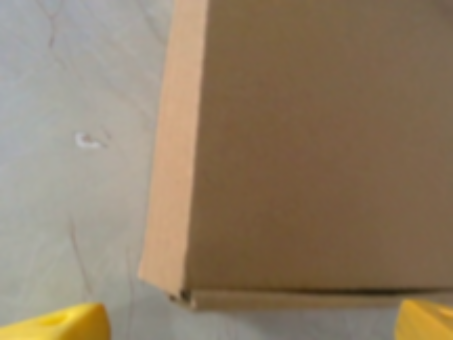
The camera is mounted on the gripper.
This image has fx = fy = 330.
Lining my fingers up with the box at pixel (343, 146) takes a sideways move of 3 cm right.
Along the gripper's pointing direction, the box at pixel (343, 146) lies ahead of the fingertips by 4 cm.
